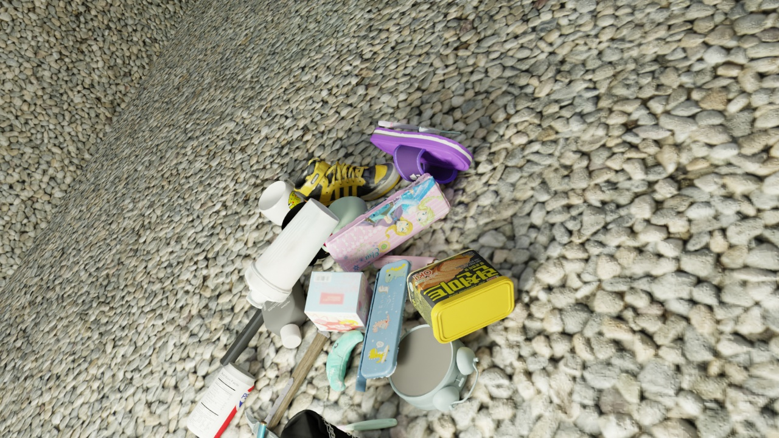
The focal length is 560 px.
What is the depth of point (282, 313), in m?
1.091
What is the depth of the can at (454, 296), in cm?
84.2
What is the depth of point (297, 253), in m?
1.020
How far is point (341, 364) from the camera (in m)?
0.931
